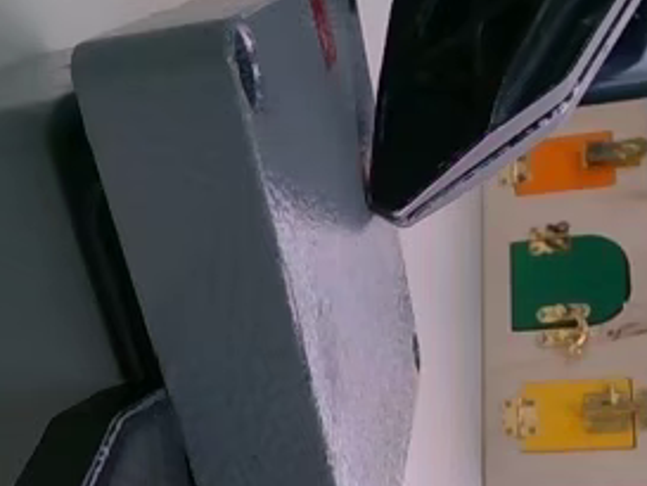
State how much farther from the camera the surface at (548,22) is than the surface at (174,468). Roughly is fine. ~1 inch.
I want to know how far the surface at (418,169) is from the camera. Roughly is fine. ~5 inches.
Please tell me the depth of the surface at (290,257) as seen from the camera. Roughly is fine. ~3 inches.
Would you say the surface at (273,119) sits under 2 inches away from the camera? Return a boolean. False
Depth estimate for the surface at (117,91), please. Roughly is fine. ~3 inches.
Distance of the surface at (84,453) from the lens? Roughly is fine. ~3 inches.
